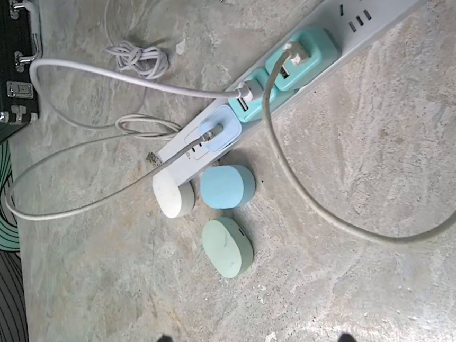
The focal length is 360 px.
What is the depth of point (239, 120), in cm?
32.7
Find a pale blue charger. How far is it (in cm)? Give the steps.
Pixel: (228, 182)
Endpoints: (199, 187), (255, 187)
Size in the image = 255 - 199 = 56 px
Real size ≈ 5.9 cm
Depth = focal length * real size / size in the image = 360 * 5.9 / 56 = 37.9 cm
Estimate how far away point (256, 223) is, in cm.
36.4
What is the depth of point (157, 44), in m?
0.452
